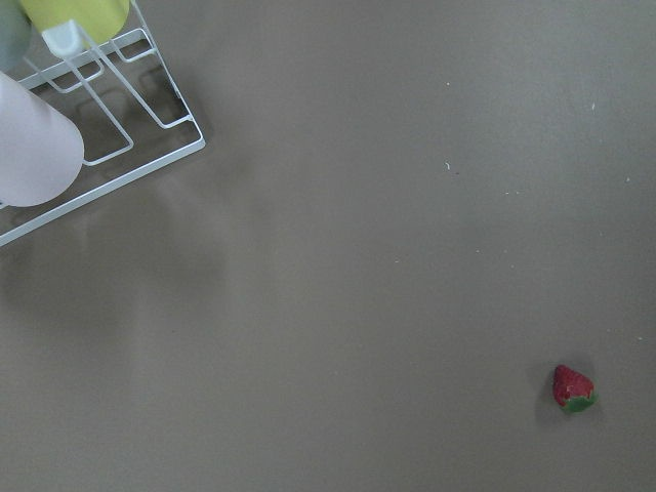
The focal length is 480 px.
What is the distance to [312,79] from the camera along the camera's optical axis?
18.12 inches

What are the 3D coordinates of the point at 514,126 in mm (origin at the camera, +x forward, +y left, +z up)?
(461, -179, 118)

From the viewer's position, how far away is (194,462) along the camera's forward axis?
0.374 m

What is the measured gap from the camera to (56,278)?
0.402 metres

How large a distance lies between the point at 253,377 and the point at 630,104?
0.450m

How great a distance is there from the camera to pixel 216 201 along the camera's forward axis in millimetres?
426

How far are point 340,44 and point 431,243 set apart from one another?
0.217 m

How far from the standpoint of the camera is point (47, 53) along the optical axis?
445 millimetres

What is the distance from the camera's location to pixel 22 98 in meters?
0.288

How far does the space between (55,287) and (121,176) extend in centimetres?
10.8

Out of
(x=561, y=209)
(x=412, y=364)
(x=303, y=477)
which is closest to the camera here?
(x=303, y=477)

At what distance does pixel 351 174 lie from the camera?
1.442 ft

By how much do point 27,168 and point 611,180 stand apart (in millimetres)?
486

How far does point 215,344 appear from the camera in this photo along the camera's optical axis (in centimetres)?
39.7

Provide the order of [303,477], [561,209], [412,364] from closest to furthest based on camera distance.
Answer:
[303,477]
[412,364]
[561,209]

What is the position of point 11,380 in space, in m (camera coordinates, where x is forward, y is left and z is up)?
(0.381, 0.254, -0.106)

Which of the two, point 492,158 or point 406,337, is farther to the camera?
point 492,158

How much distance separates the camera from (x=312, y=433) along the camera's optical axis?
0.385m

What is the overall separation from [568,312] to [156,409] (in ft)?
1.180

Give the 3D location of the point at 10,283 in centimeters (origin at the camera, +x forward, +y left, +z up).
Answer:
(39.8, 26.7, -2.9)

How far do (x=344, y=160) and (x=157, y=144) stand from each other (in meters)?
0.171

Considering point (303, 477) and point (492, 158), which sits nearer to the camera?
point (303, 477)

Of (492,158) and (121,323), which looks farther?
(492,158)
